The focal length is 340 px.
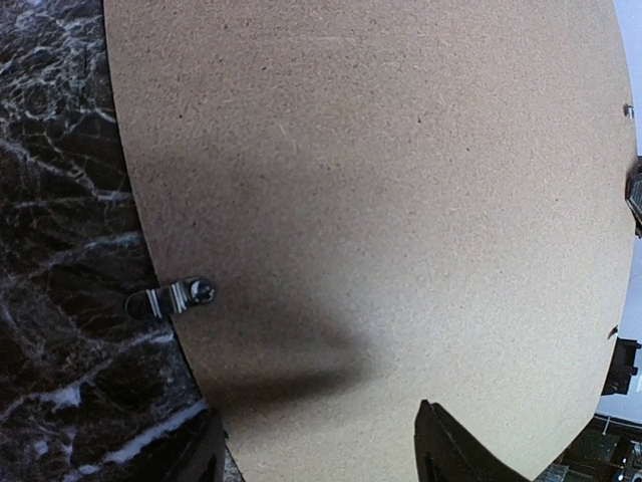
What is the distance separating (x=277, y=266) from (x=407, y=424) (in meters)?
0.09

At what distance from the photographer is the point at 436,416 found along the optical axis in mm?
80

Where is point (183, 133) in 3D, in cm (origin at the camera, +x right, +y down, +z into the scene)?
(-3.2, -2.7, 7.8)

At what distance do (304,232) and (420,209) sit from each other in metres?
0.04

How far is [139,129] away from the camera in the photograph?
74mm

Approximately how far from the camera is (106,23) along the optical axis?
0.213 feet

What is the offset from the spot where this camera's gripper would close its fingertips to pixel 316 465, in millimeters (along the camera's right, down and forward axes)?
(-1, 32, 21)

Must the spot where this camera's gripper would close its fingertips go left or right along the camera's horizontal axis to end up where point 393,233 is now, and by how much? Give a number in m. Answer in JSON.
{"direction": "right", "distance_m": 0.023}

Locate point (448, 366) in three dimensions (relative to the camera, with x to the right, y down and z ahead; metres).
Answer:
(0.058, 0.052, 0.131)

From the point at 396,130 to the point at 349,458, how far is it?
0.12 m

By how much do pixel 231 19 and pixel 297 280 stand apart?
75 millimetres

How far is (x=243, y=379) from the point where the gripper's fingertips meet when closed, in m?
0.03

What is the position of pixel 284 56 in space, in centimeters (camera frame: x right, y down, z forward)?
(-0.7, -5.0, 8.4)

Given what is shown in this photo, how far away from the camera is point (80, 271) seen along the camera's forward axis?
7.0cm

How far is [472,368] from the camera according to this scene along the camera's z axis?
5.47 inches

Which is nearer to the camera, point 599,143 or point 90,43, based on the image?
point 90,43

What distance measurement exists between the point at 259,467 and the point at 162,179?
0.10 meters

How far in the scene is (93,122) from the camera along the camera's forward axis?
0.07 meters

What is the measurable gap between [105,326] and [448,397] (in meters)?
0.14

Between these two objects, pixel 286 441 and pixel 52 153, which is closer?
pixel 52 153

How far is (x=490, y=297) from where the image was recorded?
134mm

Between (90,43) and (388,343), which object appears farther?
(388,343)

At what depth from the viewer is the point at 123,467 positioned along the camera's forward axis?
0.250ft

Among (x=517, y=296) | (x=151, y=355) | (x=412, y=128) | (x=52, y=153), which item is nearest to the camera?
(x=52, y=153)

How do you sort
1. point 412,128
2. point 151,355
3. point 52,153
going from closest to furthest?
point 52,153 < point 151,355 < point 412,128

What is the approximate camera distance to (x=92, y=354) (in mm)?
72

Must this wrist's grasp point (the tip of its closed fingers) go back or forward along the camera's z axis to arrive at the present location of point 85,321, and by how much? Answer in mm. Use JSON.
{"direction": "back", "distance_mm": 22}
